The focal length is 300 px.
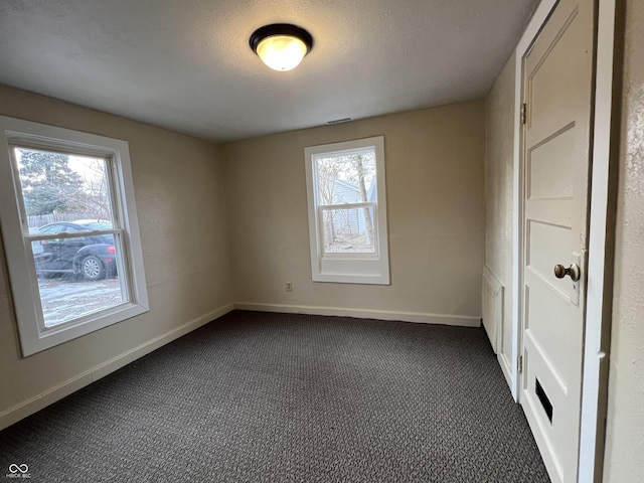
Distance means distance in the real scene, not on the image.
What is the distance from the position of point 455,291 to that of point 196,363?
2.65 metres

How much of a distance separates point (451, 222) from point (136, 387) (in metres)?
3.20

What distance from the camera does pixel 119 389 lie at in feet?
7.61

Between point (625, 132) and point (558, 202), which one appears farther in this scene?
point (558, 202)

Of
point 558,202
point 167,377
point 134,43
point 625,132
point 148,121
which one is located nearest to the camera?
point 625,132

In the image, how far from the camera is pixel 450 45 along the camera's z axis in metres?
1.83

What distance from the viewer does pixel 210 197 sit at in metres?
3.79

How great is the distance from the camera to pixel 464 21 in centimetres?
159

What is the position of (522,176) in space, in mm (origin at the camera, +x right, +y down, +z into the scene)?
(1165, -377, 1713)

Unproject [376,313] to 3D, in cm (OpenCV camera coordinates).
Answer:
(64, 84, 345)

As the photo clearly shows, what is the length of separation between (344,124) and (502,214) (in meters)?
1.92

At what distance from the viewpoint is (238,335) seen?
324 centimetres

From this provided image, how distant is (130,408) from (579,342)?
2.63m

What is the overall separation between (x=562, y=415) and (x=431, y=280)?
2.00m

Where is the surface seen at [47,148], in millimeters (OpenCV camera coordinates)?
(-2121, -720, 2283)

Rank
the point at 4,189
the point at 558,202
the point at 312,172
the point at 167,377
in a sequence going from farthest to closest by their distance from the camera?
the point at 312,172 > the point at 167,377 > the point at 4,189 > the point at 558,202

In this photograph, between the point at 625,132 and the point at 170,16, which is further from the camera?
the point at 170,16

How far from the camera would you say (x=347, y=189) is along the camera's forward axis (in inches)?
137

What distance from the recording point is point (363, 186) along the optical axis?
134 inches

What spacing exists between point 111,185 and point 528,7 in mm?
3304

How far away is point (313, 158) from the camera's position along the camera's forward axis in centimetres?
353

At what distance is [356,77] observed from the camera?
2197 mm

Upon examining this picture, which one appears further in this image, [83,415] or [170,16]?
[83,415]
